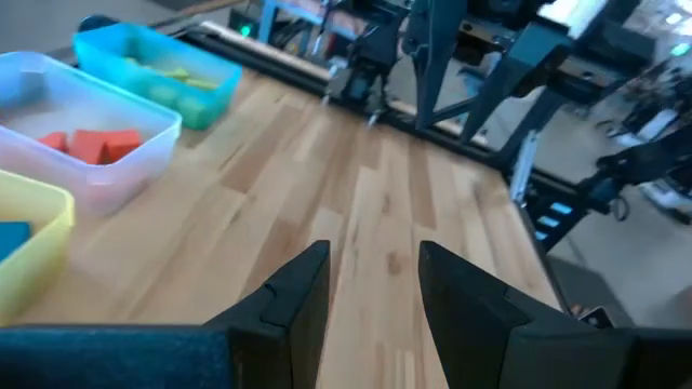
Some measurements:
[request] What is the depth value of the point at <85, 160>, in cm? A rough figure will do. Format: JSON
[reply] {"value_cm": 35}
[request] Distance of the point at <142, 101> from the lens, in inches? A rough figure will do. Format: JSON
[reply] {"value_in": 15}
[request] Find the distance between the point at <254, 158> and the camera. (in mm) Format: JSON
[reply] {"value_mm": 484}
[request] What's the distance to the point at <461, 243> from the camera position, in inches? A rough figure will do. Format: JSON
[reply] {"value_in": 20}
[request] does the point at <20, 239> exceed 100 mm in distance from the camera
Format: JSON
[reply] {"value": true}
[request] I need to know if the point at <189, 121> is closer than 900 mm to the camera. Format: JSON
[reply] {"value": true}
